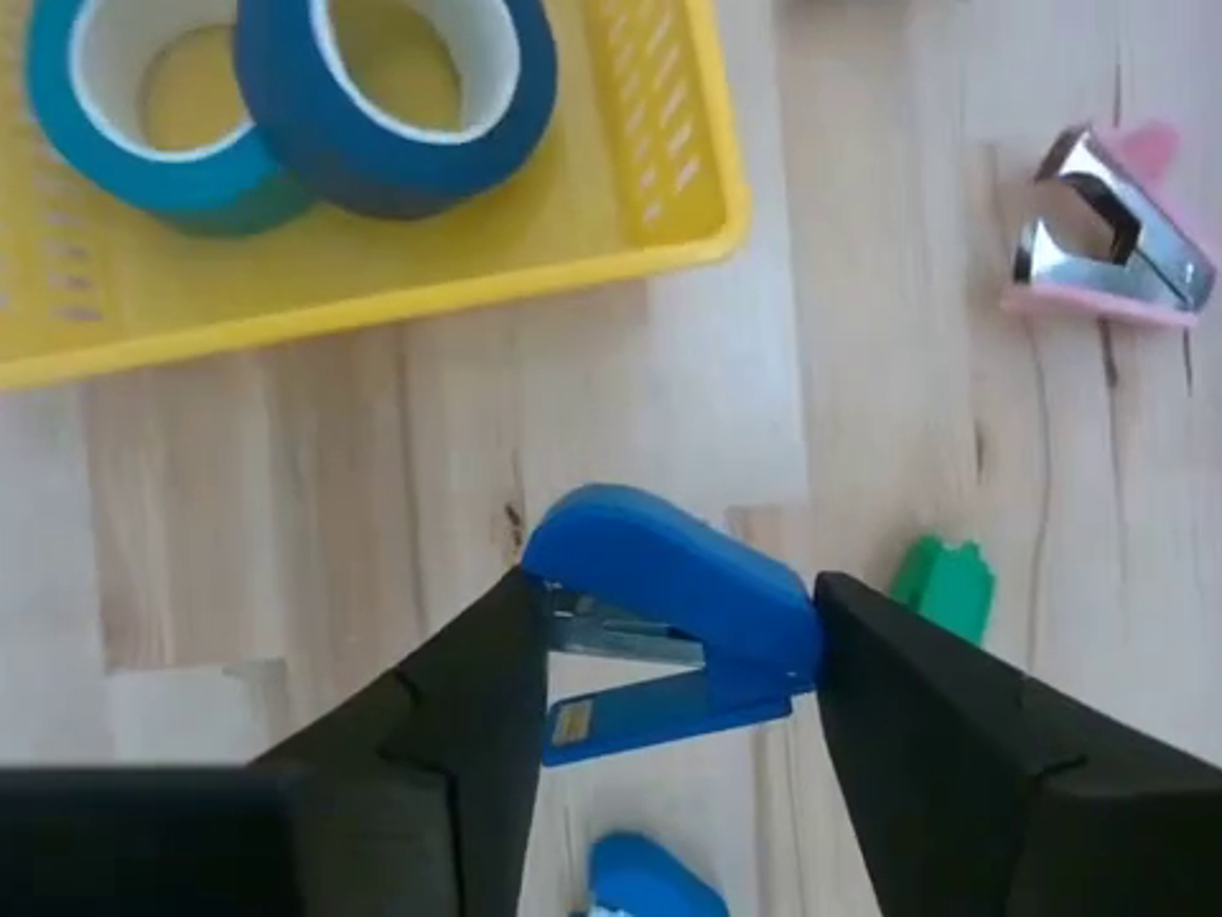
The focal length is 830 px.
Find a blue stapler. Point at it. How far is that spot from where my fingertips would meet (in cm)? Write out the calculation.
Where the fingertips would meet: pixel (683, 604), depth: about 10.9 cm
Blue stapler: pixel (663, 594), depth: about 10.0 cm
Forward = object depth - fingertip depth = 10.0 - 10.9 = -0.9 cm
Right of the fingertips: about -0.3 cm
Down from the fingertips: about -0.3 cm
Total distance = sqrt(forward^2 + right^2 + down^2) = sqrt((-0.9)^2 + (-0.3)^2 + (-0.3)^2) = 1.0 cm
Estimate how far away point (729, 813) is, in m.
0.20
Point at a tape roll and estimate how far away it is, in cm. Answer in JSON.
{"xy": [215, 189], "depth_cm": 17.2}
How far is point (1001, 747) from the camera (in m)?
0.06
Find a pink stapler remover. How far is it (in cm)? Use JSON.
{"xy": [1144, 289], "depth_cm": 19.2}
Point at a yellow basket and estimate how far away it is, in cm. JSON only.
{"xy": [39, 289], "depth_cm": 17.1}
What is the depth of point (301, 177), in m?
0.17
